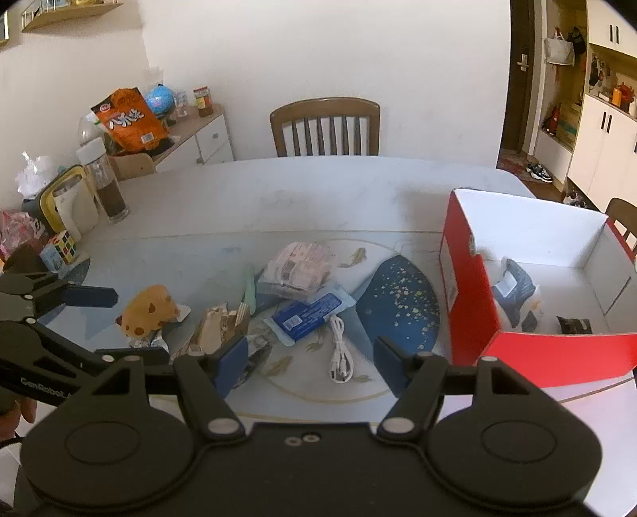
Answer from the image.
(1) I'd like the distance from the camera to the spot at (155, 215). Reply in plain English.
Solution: The depth of the spot at (155, 215) is 57.1 cm.
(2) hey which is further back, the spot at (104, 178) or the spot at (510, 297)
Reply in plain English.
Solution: Out of the spot at (104, 178) and the spot at (510, 297), the one further from the camera is the spot at (104, 178).
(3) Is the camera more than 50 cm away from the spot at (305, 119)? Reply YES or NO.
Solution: YES
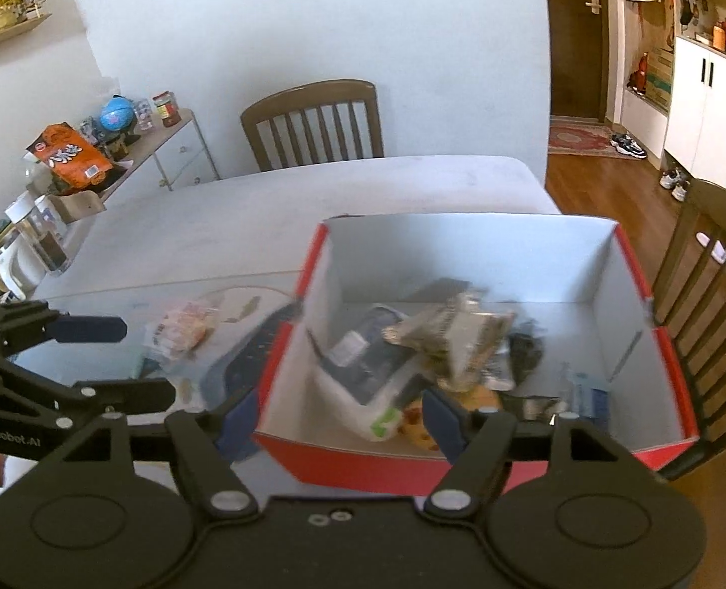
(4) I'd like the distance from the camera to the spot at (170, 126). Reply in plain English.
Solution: The depth of the spot at (170, 126) is 115.8 cm.
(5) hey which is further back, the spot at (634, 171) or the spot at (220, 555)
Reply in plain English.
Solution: Out of the spot at (634, 171) and the spot at (220, 555), the one further from the camera is the spot at (634, 171).
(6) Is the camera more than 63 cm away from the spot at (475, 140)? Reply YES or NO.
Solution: YES
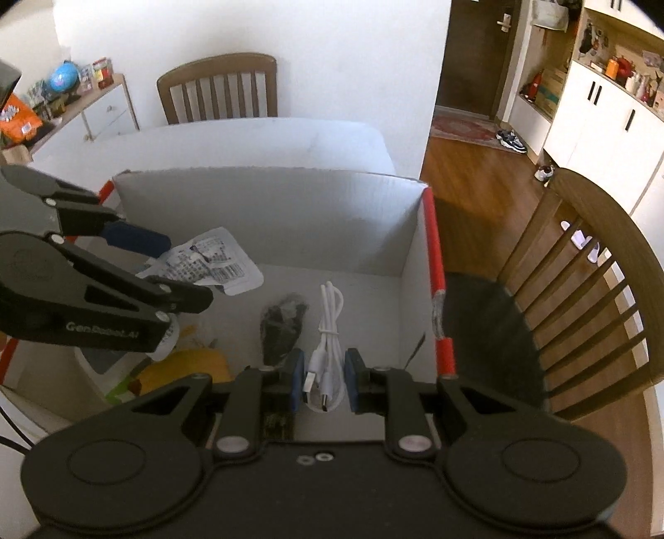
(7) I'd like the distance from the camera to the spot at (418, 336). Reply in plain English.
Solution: The depth of the spot at (418, 336) is 18.4 cm.
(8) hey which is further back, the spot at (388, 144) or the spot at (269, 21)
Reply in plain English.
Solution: Out of the spot at (388, 144) and the spot at (269, 21), the one further from the camera is the spot at (388, 144).
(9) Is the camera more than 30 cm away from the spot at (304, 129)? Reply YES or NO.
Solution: YES
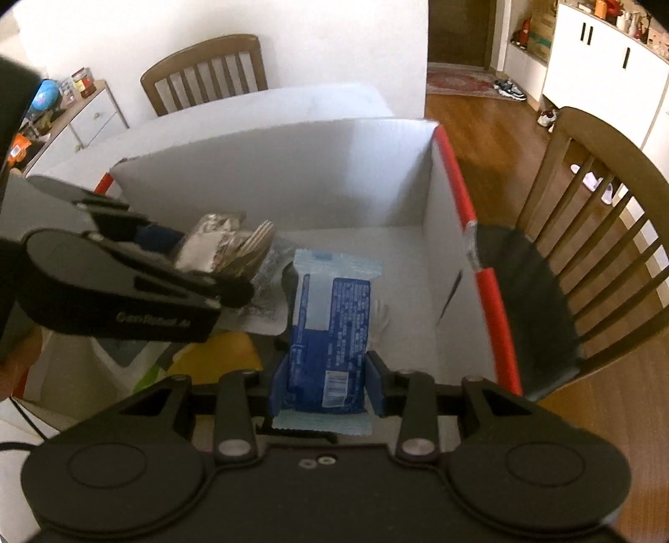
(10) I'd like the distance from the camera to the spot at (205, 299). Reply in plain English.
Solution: The depth of the spot at (205, 299) is 12.7 cm.
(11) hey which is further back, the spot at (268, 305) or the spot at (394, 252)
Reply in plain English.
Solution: Out of the spot at (268, 305) and the spot at (394, 252), the one further from the camera is the spot at (394, 252).
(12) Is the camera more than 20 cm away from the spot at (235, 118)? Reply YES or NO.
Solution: YES
